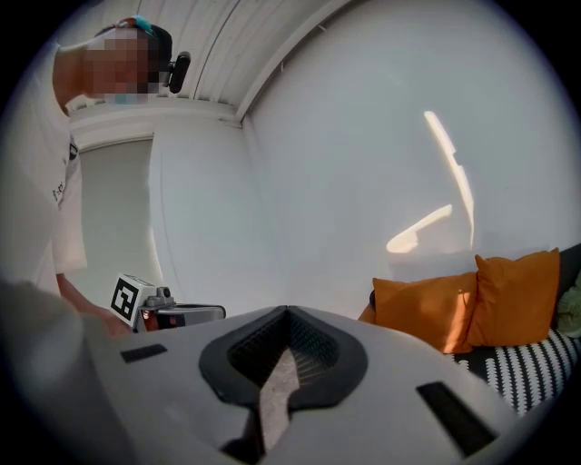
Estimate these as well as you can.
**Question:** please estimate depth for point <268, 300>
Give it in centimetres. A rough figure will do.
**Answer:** Somewhere near 118 cm.

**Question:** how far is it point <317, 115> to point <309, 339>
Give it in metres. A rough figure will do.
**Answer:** Around 1.18 m, point to point.

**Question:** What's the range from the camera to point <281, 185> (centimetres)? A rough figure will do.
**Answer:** The camera is 115 cm from point <281, 185>.

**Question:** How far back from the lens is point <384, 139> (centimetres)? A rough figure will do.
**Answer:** It's 55 cm away.

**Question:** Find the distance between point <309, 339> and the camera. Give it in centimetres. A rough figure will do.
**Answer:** That's 8 cm.

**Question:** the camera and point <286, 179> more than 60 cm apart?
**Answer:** Yes.

